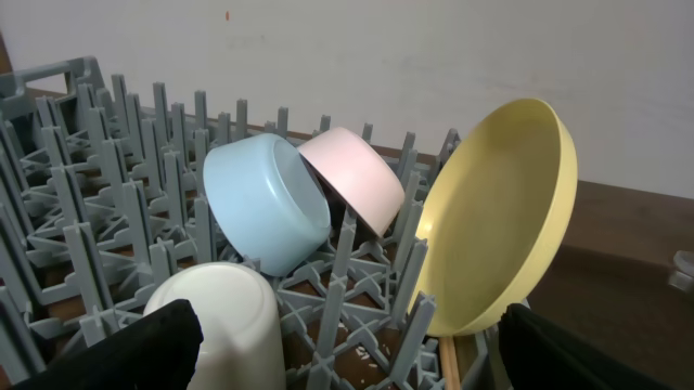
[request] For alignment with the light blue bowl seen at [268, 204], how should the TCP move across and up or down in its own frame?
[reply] 55 millimetres left; 39 millimetres down.
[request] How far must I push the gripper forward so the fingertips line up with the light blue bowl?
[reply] 143 millimetres.
